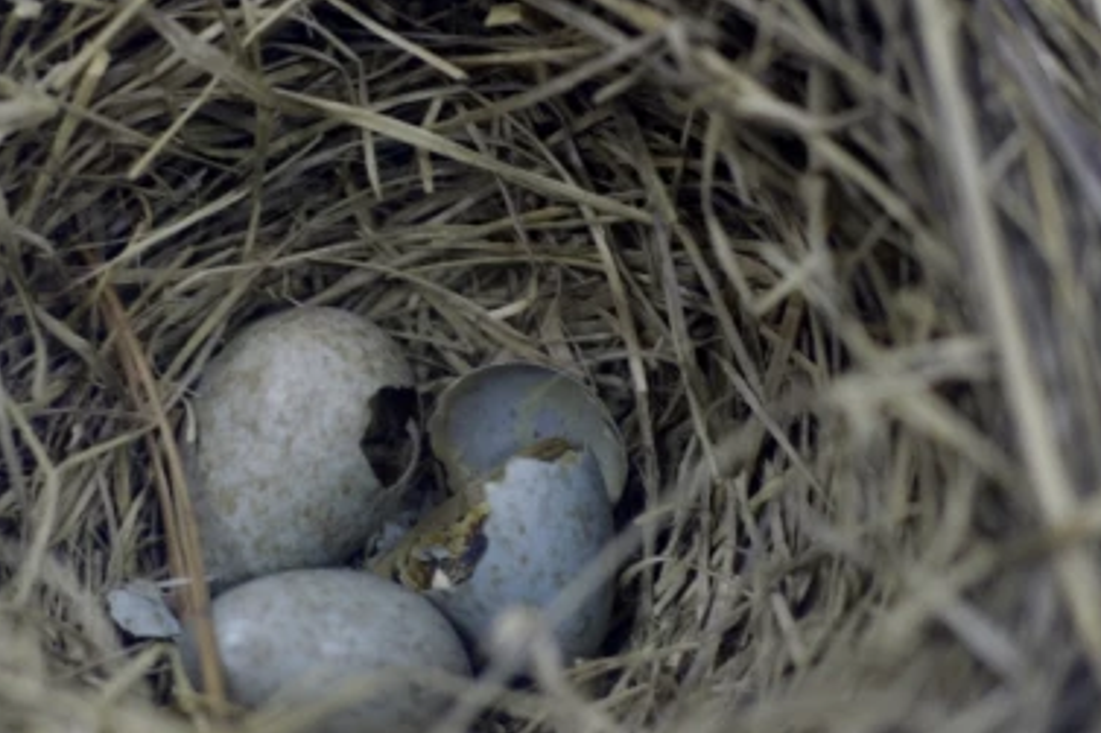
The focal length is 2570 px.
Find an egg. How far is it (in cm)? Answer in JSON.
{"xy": [340, 658], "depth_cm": 26.7}
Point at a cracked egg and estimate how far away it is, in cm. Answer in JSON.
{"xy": [515, 547], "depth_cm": 28.2}
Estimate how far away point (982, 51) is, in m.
0.242
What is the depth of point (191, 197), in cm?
30.0
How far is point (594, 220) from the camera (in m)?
0.291
